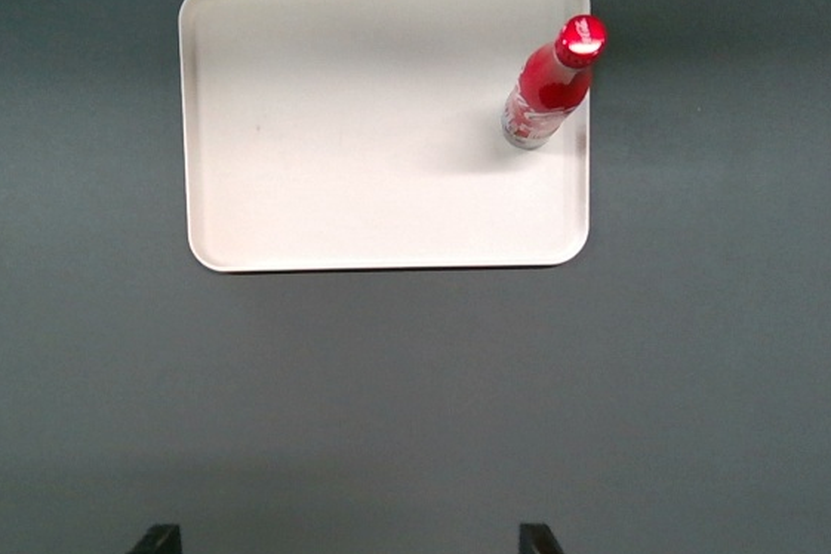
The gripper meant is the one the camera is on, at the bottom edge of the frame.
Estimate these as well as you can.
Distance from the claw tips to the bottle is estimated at 14 in.
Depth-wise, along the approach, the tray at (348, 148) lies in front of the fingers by 16 in.
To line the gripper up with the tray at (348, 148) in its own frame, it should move 1 in left and 7 in up.
